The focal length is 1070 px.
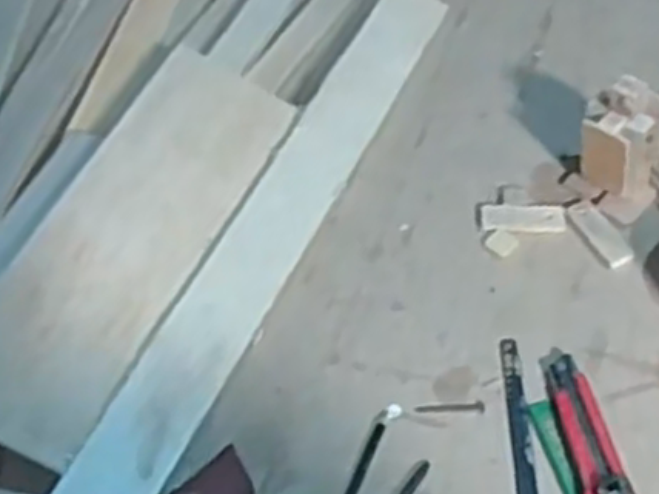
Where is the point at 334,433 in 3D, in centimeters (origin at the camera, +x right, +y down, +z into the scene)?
(0.4, 13.3, 75.6)

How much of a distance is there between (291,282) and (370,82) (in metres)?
0.23

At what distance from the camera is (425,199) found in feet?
2.90

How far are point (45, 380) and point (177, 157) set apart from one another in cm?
22.1

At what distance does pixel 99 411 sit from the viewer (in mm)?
750

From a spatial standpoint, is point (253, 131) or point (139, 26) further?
point (139, 26)

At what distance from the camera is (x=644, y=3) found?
3.383ft

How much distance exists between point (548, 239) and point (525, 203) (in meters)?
0.04

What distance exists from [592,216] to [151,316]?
0.36 m

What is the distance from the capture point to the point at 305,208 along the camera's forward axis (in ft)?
2.85

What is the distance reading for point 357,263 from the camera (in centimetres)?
84.7

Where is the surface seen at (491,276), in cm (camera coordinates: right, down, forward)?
(12.8, 2.3, 83.2)

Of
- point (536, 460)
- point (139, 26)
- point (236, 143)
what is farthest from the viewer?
point (139, 26)

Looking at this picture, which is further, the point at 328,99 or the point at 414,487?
the point at 328,99

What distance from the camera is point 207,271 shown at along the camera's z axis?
81.2 centimetres

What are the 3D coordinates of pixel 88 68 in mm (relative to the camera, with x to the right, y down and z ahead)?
(-215, -160, 987)

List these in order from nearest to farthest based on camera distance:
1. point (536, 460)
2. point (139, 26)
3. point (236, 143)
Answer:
1. point (536, 460)
2. point (236, 143)
3. point (139, 26)

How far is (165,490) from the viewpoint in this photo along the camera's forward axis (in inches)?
28.63

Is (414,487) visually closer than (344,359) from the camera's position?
Yes

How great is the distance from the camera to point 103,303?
2.525 ft

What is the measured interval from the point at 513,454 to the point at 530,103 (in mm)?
360

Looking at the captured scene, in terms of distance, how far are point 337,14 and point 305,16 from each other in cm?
3.1

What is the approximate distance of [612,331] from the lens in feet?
2.58
